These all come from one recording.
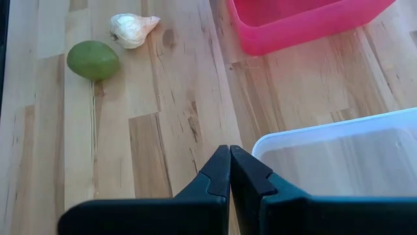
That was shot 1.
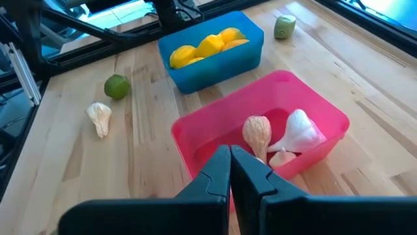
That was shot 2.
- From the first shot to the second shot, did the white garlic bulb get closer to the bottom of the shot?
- Yes.
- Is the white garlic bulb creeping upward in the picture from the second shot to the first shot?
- Yes.
